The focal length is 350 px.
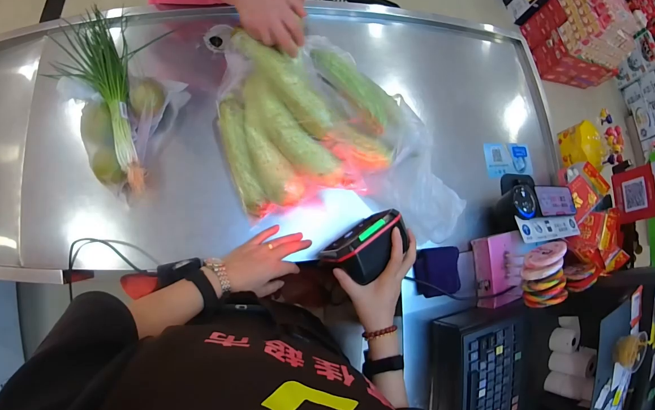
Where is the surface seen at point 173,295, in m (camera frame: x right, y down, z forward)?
(-0.203, 0.127, 0.428)

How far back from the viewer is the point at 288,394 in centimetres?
24.8

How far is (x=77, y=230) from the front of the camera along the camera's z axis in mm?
495

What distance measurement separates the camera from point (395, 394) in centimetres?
45.9

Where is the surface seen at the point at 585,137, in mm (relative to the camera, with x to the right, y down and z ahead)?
(740, -161, 767)

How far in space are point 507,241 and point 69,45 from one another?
39.13 inches

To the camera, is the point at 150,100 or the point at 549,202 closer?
the point at 150,100

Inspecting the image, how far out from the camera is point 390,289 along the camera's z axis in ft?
1.701

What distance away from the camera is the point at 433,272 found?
0.622m

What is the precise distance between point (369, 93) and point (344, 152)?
0.139m

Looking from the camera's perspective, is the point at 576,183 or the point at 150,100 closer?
the point at 150,100

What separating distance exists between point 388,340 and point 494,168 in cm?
47.5

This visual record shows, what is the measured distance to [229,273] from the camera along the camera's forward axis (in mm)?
497

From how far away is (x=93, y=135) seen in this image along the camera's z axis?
459 mm

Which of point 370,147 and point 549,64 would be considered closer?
point 370,147

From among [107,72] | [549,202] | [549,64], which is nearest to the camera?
[107,72]

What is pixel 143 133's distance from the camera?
515mm

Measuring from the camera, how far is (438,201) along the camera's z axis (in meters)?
0.610

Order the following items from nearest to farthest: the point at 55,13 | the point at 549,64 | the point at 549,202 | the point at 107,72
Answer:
1. the point at 107,72
2. the point at 549,202
3. the point at 55,13
4. the point at 549,64

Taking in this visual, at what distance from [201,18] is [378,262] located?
1.875ft

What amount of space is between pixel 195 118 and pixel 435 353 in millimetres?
637

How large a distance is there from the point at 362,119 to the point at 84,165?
0.516 metres

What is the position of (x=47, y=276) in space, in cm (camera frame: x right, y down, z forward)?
(-48.0, 14.1, 45.8)
